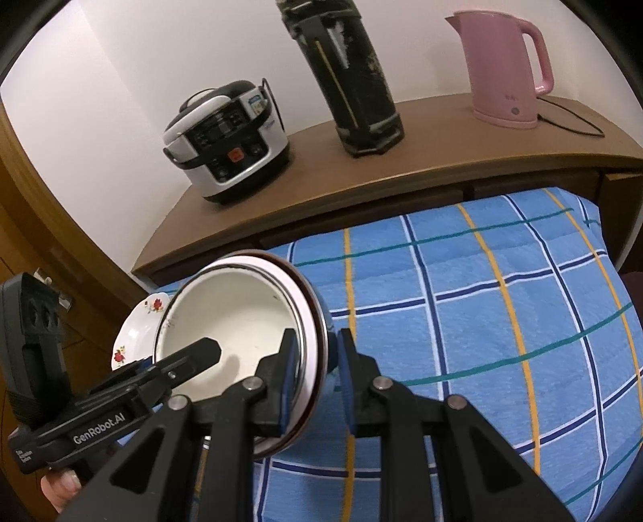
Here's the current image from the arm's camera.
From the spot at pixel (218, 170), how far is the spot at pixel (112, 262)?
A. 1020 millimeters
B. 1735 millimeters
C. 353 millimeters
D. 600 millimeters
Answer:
C.
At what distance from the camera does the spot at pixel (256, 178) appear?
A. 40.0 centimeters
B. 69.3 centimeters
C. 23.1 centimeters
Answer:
A.
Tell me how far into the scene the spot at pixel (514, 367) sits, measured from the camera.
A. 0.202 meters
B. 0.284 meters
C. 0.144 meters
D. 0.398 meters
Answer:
C.
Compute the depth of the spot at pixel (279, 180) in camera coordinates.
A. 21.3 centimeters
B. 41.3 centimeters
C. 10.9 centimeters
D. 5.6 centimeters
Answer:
B.
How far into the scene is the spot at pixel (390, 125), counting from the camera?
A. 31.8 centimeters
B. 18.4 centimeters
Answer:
A.
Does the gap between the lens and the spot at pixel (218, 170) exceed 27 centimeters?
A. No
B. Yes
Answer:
B.
